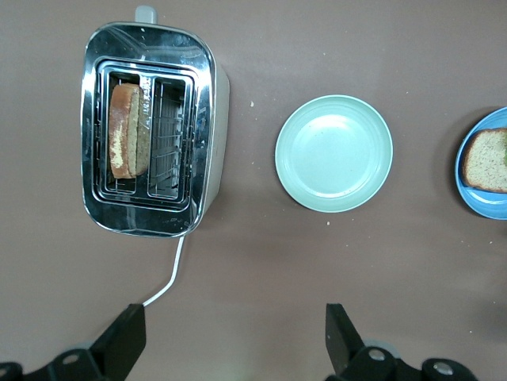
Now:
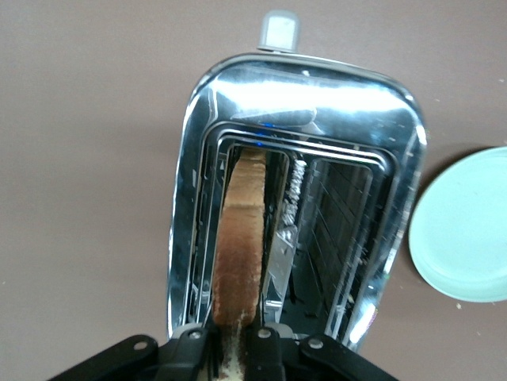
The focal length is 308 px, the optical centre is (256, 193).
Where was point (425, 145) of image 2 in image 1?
[211, 66]
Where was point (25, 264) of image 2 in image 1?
[4, 205]
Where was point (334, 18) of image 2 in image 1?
[210, 18]
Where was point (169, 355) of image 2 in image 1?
on the gripper
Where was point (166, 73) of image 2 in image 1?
hidden
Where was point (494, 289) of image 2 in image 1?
[346, 205]
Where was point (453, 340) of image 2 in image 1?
[330, 253]
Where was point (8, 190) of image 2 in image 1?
out of view
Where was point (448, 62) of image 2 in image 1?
[288, 43]
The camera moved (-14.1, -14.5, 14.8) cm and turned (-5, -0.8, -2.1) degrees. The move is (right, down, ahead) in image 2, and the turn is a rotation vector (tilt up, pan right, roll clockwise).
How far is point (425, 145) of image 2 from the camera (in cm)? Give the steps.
In image 1: (211, 66)
Lens distortion: small
Without the rotation = (211, 66) rotated by (5, 0.8, 2.1) degrees = (219, 32)
Shift in x = 219 − 425 = -206 px
Pixels from centre = 219 − 256 = -37 px
Depth = (focal length × move right − pixels from centre × move ahead) ÷ shift = (308 × (-14.1) − (-37) × 14.8) ÷ (-206) = (-4342.8 − (-547.6)) ÷ (-206) = -3795.2 ÷ (-206) = 18.4 cm
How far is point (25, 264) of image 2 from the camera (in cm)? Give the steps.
In image 1: (4, 205)
Lens distortion: small
Without the rotation = (4, 205) rotated by (5, 0.8, 2.1) degrees = (11, 169)
Shift in y = 169 − 264 = -95 px
Pixels from centre = 169 − 193 = -24 px
Depth = (focal length × move down − pixels from centre × move ahead) ÷ shift = (308 × (-14.5) − (-24) × 14.8) ÷ (-95) = (-4466 − (-355.2)) ÷ (-95) = -4110.8 ÷ (-95) = 43.3 cm
